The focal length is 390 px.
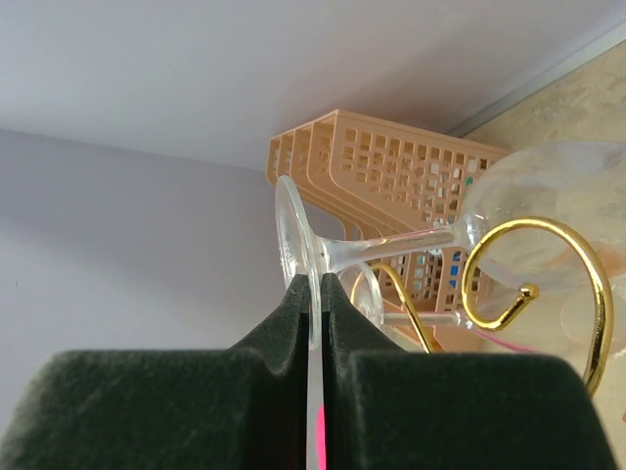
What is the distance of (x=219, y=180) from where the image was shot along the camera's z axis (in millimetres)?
851

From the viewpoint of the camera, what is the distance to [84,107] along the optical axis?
24.70 inches

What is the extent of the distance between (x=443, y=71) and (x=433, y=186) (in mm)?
170

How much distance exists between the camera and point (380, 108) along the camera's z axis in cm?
63.0

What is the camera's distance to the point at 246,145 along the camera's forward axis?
76.7 centimetres

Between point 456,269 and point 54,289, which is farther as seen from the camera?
point 54,289

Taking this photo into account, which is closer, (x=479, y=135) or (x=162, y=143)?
(x=479, y=135)

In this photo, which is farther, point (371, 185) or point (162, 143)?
point (162, 143)

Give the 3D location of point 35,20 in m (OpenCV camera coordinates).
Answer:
(-0.332, -0.257, 0.444)

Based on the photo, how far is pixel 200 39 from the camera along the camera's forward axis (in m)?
0.476

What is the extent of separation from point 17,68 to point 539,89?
28.33 inches

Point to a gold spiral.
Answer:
[533, 289]

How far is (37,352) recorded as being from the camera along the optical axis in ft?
2.269

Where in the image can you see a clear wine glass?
(391, 245)

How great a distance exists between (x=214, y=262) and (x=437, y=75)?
0.560 m

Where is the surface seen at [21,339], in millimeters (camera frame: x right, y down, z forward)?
(-540, 179, 685)

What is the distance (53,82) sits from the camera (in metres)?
0.560

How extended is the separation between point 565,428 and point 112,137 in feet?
2.779

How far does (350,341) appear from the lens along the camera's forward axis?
8.2 centimetres
